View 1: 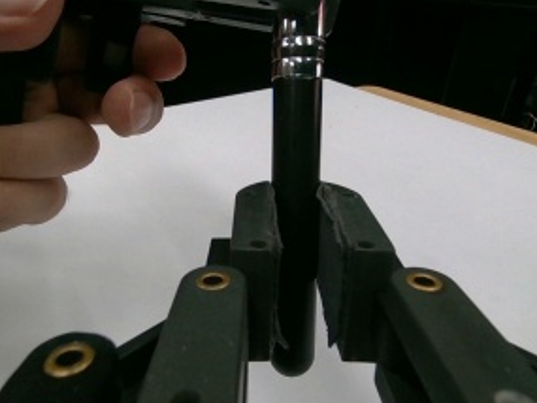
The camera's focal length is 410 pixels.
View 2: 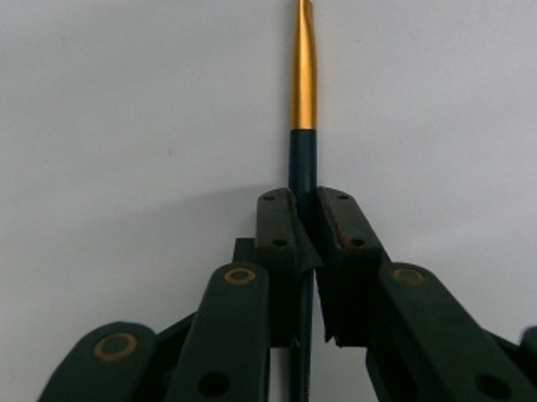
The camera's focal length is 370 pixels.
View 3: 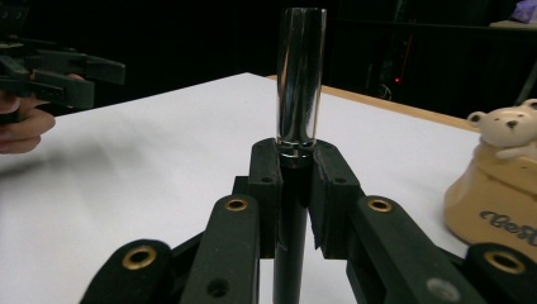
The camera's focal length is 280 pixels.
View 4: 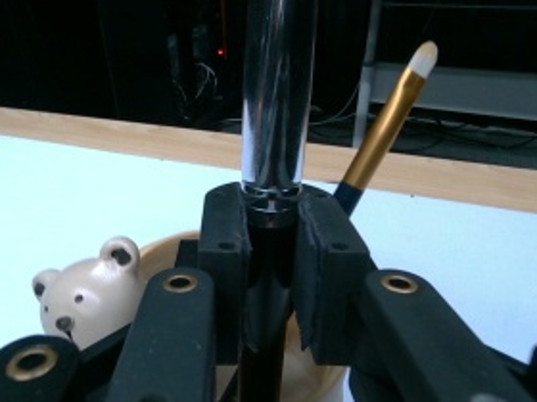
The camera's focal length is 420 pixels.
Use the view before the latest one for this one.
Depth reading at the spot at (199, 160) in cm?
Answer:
About 32.2cm.
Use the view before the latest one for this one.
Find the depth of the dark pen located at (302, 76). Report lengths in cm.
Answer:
About 7.9cm.
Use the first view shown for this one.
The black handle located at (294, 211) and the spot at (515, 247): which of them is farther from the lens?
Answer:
The spot at (515, 247).
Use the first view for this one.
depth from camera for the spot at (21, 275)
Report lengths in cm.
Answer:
About 23.0cm.
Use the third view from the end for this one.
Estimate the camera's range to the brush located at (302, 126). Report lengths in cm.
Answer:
About 10.5cm.
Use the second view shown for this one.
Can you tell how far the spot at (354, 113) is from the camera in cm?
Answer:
About 10.7cm.
